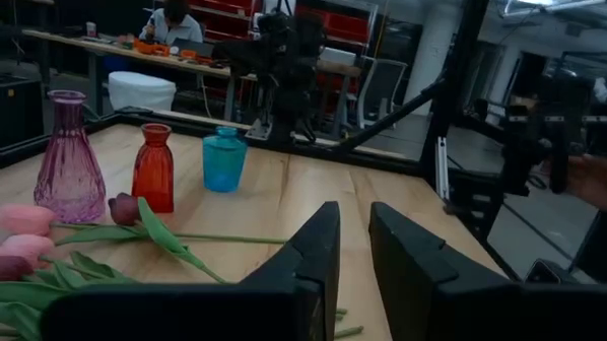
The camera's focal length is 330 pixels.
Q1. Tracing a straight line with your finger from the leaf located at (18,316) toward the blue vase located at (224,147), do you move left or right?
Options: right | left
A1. right

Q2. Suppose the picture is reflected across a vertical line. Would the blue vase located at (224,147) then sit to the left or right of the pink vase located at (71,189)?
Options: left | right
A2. left

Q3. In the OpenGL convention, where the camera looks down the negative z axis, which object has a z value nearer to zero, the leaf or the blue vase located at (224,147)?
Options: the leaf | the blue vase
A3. the leaf

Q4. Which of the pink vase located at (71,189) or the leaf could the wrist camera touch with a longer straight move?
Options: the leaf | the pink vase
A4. the pink vase

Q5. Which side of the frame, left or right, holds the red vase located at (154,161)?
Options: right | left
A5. left

